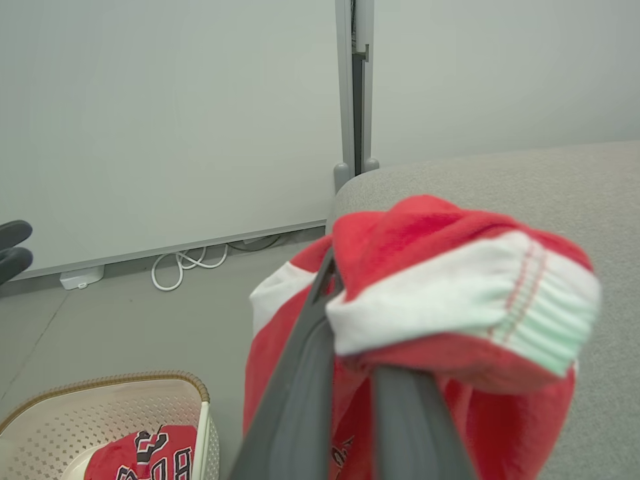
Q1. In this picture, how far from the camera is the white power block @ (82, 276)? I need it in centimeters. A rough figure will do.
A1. 91cm from the camera.

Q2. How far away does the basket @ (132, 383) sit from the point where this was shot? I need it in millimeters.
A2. Approximately 502mm.

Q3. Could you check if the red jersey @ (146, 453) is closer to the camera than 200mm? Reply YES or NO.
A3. NO.

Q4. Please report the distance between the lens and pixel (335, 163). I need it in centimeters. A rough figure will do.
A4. I'd estimate 82cm.

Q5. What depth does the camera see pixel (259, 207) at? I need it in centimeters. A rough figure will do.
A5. Its depth is about 86cm.

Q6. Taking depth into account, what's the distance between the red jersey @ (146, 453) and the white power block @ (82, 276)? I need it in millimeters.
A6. Around 607mm, point to point.

